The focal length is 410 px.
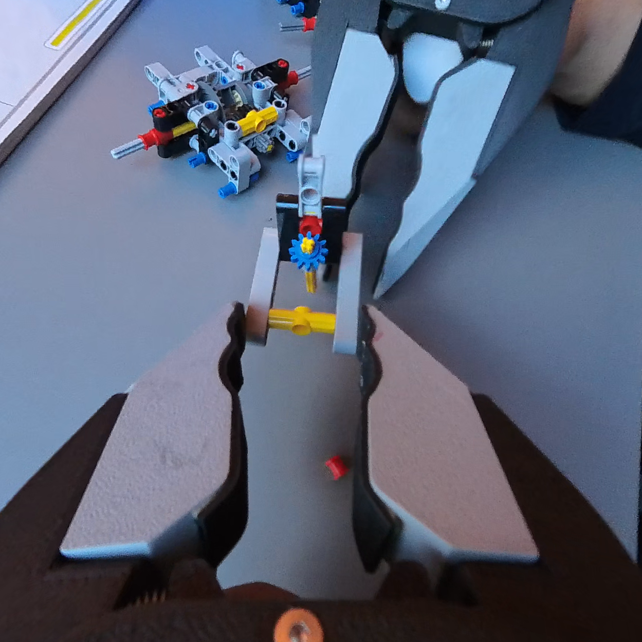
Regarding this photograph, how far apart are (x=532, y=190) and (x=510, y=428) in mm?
225

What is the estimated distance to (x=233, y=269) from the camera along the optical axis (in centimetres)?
20.3

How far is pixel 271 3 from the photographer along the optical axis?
1.000ft

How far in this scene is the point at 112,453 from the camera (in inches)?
2.96

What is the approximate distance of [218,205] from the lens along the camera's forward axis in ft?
0.716

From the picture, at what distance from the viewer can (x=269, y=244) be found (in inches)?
6.32

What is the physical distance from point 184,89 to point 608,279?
25.0 cm

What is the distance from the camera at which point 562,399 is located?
0.666 feet

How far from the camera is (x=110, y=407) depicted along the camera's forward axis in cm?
8.6

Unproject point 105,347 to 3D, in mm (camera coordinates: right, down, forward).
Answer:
(-93, 12, 174)

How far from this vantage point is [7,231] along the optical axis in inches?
7.46

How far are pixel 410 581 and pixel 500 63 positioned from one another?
181mm

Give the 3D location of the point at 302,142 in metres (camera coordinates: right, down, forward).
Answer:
(-0.011, -0.094, 0.229)

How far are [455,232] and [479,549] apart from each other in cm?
20.2

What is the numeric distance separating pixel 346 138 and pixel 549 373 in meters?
0.148

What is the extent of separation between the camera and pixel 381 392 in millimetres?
93

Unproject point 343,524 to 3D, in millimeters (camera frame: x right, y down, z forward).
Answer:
(9, 81, 159)

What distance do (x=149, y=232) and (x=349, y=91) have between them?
112 mm
